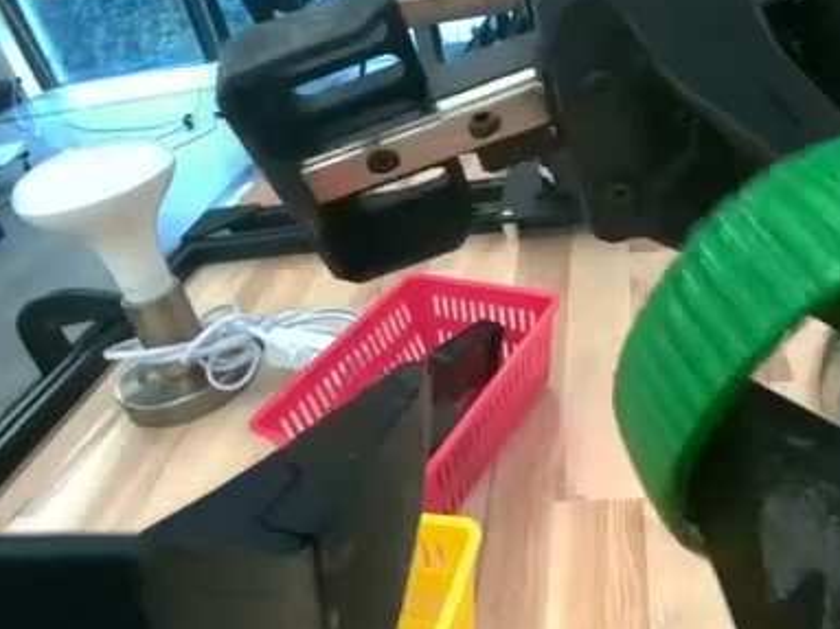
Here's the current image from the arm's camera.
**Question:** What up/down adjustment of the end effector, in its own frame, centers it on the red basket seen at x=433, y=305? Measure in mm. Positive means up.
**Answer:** -125

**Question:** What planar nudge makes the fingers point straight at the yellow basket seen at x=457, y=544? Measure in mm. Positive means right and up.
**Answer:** -25, -147

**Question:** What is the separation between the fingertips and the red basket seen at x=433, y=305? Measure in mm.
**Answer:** 356

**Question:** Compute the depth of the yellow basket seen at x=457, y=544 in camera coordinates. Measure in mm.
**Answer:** 285

